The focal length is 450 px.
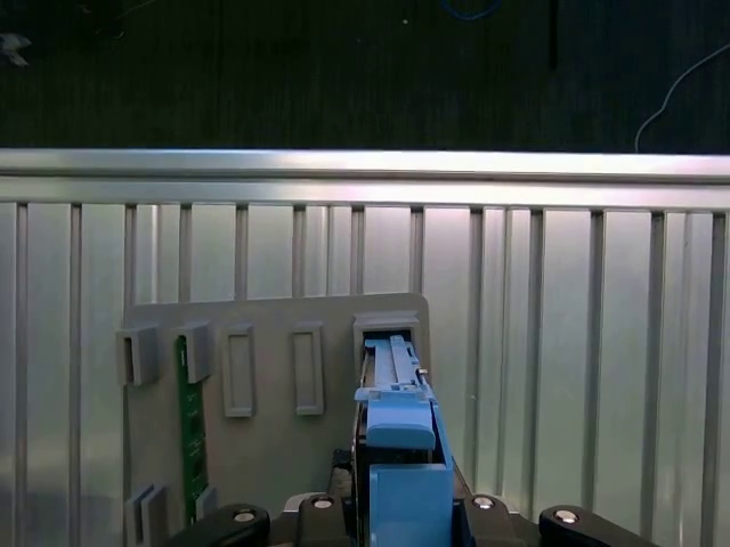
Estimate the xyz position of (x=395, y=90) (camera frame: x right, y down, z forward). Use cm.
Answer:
(7.5, -47.7, 113.5)

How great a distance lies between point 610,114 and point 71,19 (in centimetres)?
140.3

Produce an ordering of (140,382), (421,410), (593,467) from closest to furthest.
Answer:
1. (421,410)
2. (140,382)
3. (593,467)

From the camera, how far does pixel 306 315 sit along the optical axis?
11.70 inches

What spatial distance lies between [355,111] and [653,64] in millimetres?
753

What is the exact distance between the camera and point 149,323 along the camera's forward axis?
302mm

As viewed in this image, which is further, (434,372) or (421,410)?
(434,372)

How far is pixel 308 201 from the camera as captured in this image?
1.001 feet

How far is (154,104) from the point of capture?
3.794 feet

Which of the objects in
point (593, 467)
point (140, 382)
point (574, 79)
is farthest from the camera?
point (574, 79)

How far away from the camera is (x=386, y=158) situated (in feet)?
0.99

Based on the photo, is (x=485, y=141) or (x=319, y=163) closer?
(x=319, y=163)

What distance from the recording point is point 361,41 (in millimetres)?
1136

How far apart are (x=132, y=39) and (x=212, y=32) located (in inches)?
8.27

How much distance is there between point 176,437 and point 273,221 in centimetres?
16.0

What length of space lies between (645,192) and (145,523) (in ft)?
1.28

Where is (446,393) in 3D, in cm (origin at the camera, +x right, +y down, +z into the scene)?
(5.5, 7.8, 30.6)

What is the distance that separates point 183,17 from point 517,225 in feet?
3.95

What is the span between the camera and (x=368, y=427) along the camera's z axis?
0.381 feet

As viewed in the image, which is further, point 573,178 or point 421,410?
point 573,178

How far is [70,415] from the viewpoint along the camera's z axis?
316 millimetres

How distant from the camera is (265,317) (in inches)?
11.75

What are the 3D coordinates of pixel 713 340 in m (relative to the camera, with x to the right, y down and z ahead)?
(0.234, 0.041, 0.299)
